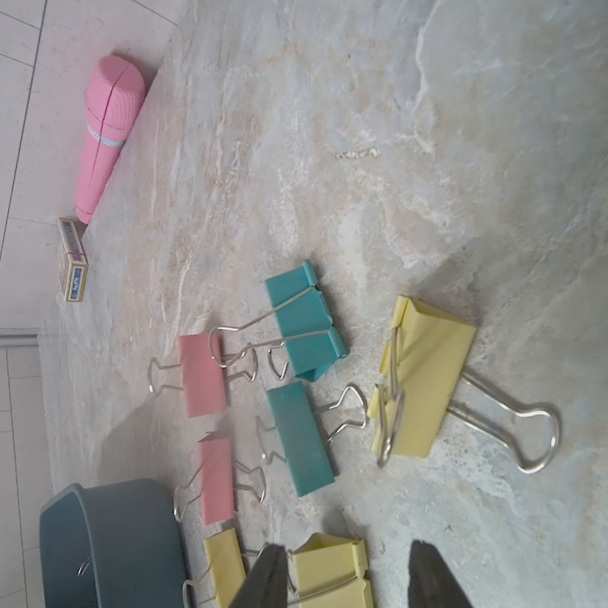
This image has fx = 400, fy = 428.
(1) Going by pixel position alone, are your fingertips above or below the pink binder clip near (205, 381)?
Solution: Below
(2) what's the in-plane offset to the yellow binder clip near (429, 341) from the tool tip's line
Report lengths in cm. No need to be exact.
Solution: 3 centimeters to the right, 3 centimeters up
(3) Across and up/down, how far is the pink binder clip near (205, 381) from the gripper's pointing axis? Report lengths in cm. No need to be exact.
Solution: 10 centimeters to the left, 5 centimeters down
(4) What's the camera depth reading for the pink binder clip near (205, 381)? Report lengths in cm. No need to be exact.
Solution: 26 centimeters
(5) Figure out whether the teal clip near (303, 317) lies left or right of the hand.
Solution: Left
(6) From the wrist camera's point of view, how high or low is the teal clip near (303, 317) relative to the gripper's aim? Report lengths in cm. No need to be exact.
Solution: 1 centimeter up
